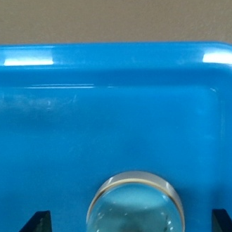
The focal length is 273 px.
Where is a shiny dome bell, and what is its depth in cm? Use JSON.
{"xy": [136, 225], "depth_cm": 14.9}
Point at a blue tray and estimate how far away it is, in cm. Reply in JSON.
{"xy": [62, 122], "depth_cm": 18.2}
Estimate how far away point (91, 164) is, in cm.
18.5
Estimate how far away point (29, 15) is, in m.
0.177
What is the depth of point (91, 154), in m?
0.184
